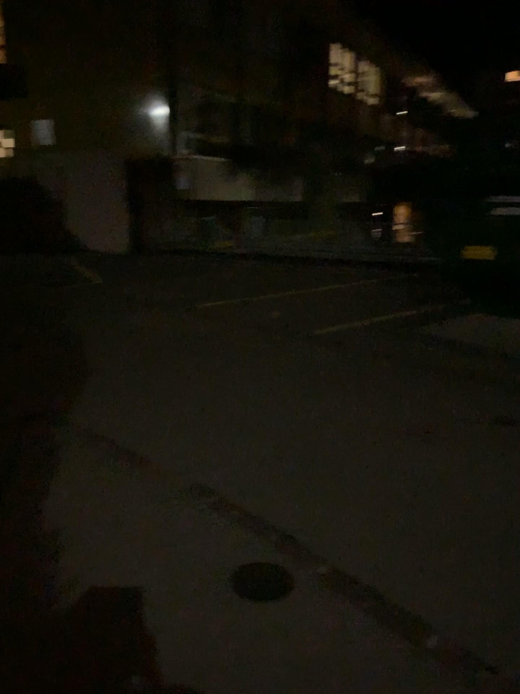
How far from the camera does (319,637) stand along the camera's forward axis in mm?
2129

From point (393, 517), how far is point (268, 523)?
0.66 metres

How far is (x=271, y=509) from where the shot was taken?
3.05m

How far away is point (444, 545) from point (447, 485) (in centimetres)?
65

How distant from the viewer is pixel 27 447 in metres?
3.80

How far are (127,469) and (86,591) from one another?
1183 mm

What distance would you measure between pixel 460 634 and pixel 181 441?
2.21m

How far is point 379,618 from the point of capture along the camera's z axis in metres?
2.26

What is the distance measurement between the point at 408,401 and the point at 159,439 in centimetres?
220

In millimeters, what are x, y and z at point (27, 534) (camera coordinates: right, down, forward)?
(-1100, 923, 2742)

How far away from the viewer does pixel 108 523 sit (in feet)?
9.33

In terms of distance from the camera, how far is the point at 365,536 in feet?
9.26

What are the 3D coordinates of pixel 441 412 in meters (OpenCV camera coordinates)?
(1.48, 0.59, 4.68)

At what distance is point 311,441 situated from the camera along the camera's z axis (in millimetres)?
3979

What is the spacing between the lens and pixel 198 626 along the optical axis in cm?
217

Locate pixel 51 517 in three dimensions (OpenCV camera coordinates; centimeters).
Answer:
(-104, 89, 289)

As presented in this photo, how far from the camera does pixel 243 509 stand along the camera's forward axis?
304 cm
